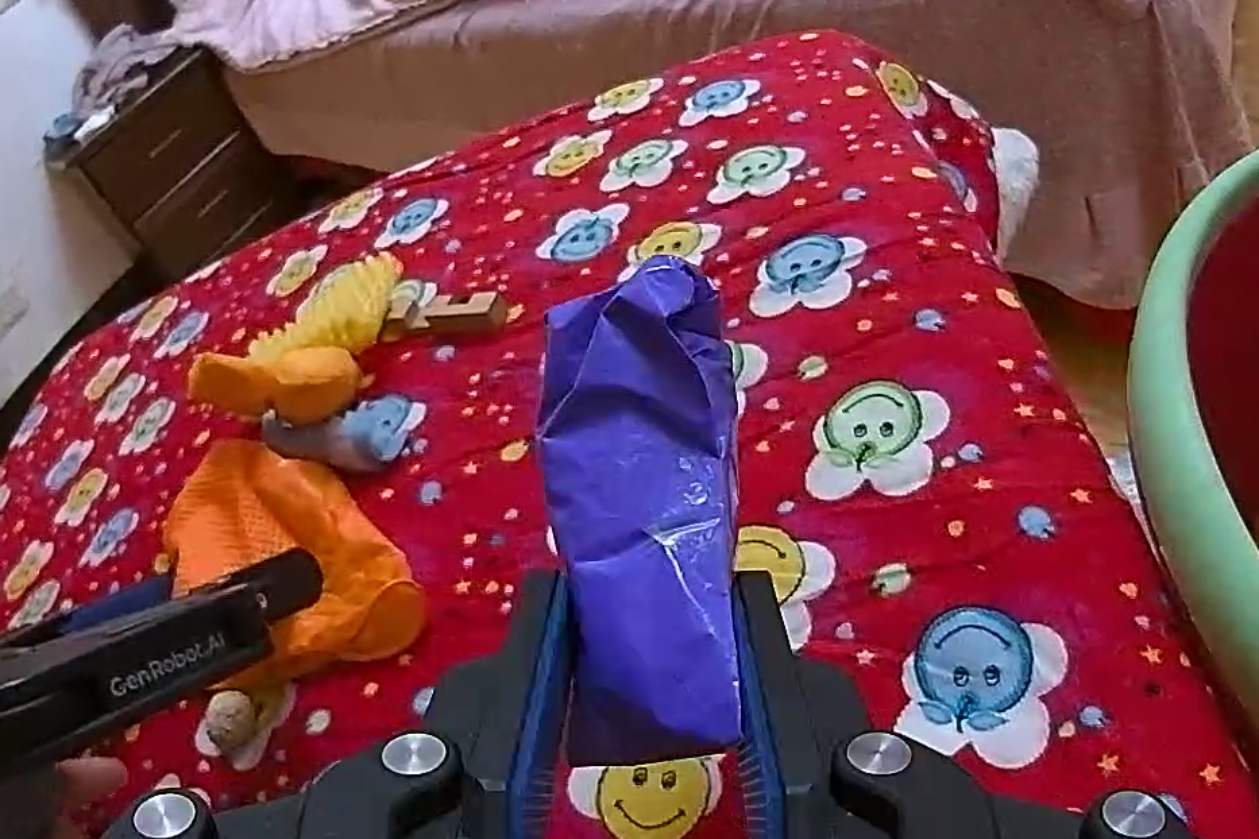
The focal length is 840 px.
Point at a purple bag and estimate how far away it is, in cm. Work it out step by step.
Location: (640, 366)
Edges: (547, 513), (734, 507)
Size in the image = √((734 - 547)² + (513 - 507)²) = 187 px
Actual size ≈ 2.8 cm
Depth = focal length × actual size / size in the image = 840 × 2.8 / 187 = 12.6 cm
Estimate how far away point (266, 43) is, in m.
1.505
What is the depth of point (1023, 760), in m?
0.142
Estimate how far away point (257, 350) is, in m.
0.338
